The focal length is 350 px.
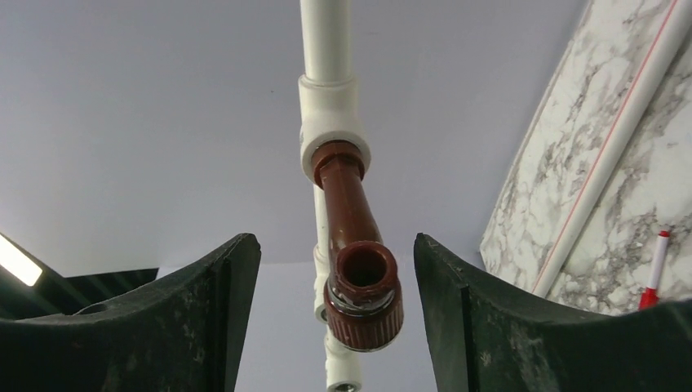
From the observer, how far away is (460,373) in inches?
3.47

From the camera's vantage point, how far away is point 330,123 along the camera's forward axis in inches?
6.98

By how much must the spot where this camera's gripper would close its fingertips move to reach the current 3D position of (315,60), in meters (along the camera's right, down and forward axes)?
(-0.012, -0.090, 0.033)

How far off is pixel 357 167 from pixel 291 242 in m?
0.798

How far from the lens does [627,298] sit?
0.462m

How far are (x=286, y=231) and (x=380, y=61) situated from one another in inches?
19.50

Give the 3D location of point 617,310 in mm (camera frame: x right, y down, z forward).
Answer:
(369, 154, 480)

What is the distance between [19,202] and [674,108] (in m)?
1.153

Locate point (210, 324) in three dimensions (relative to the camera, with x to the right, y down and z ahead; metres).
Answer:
(-0.039, 0.036, 0.099)

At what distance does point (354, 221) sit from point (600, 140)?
0.532 meters

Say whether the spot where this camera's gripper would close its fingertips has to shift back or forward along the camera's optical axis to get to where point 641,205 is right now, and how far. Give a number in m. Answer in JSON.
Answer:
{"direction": "forward", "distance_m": 0.286}

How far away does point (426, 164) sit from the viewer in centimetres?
76.5

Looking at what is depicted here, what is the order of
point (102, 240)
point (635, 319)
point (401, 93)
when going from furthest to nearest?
1. point (102, 240)
2. point (401, 93)
3. point (635, 319)

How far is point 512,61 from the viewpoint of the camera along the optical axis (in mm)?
599

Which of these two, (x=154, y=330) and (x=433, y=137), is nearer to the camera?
(x=154, y=330)

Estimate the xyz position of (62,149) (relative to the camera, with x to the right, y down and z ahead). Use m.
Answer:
(-0.548, -0.093, 0.672)

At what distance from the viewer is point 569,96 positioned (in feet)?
1.873

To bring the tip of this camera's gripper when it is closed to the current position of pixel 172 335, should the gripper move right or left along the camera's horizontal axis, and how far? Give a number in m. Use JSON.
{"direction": "left", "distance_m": 0.034}

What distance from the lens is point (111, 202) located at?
0.787 metres

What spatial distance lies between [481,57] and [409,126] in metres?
0.171

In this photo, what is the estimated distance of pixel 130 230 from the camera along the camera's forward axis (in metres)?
0.867

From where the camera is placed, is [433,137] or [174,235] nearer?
[433,137]

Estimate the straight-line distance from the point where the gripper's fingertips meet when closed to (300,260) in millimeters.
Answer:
890

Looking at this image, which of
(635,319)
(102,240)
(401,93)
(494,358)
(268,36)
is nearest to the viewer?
(635,319)

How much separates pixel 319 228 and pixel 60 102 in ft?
1.983

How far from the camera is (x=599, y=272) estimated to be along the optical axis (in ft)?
1.685

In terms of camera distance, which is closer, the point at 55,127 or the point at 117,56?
the point at 117,56
